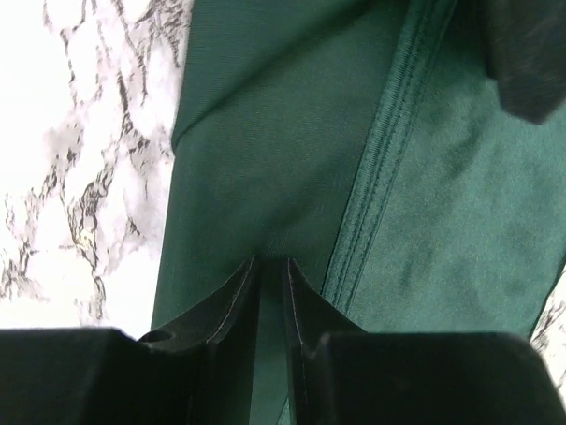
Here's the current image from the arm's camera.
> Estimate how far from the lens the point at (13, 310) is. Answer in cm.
16.3 centimeters.
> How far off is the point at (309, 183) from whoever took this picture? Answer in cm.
14.3 centimeters.
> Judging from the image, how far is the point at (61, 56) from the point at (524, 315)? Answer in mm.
216 millimeters.
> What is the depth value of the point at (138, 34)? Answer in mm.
131 millimeters.
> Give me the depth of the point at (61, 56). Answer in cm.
13.3 centimeters.
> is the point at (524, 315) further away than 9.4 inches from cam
No.
